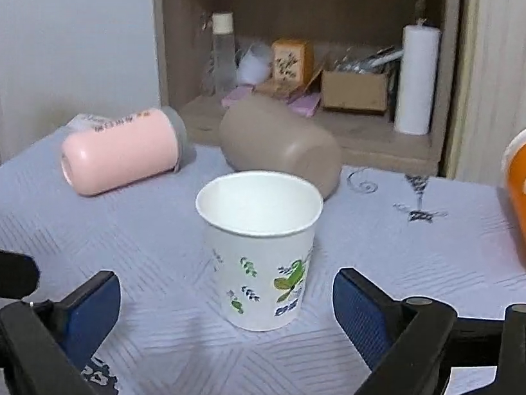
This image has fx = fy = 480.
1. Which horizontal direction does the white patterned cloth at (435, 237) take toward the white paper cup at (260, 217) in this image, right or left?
left
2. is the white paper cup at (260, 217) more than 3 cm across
Yes.
